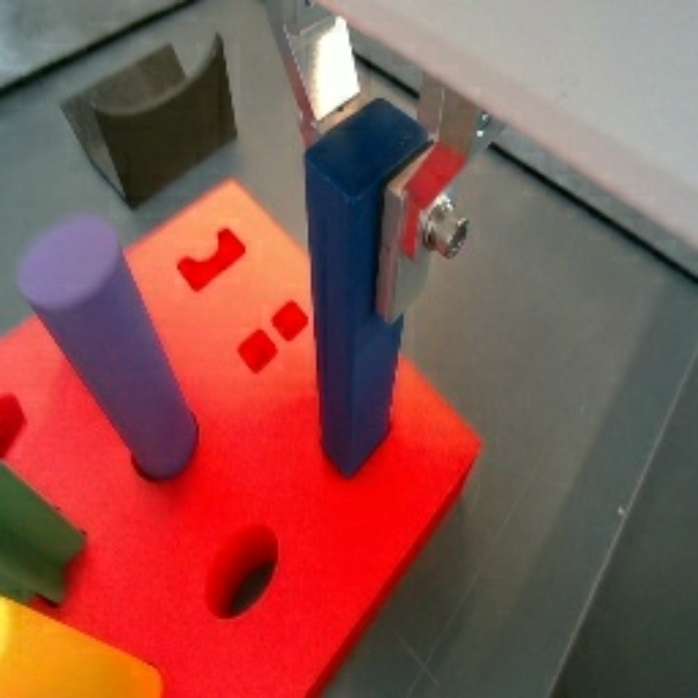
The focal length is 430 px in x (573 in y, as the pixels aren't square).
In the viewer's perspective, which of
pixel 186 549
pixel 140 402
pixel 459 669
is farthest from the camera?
pixel 459 669

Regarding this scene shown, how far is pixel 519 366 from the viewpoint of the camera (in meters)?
0.307

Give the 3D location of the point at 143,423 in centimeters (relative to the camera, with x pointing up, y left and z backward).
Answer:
(-2.4, 8.7, -18.6)

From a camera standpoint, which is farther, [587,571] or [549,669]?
[587,571]

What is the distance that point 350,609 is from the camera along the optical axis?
0.626 ft

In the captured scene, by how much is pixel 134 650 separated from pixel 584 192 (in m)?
0.420

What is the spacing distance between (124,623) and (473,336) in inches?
10.04

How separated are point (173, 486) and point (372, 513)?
0.101 m

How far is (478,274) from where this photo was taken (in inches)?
13.68

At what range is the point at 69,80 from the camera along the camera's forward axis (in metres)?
0.479

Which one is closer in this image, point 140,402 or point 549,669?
point 140,402

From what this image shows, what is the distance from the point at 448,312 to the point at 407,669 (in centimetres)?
18.9

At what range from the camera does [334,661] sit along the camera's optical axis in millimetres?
194

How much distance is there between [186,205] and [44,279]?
26.0 centimetres

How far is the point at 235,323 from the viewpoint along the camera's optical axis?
26.1 cm

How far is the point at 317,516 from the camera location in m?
0.209

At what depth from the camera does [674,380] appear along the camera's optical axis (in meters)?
0.301

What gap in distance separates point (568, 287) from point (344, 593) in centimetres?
26.2

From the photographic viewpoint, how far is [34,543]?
17.7 cm

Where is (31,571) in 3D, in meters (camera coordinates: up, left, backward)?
(-0.068, 0.128, -0.174)

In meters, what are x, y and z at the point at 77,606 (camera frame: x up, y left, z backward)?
(-0.086, 0.118, -0.190)

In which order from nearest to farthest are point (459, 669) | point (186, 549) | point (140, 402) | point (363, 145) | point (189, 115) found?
point (363, 145)
point (140, 402)
point (186, 549)
point (459, 669)
point (189, 115)

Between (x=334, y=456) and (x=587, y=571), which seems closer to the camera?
(x=334, y=456)
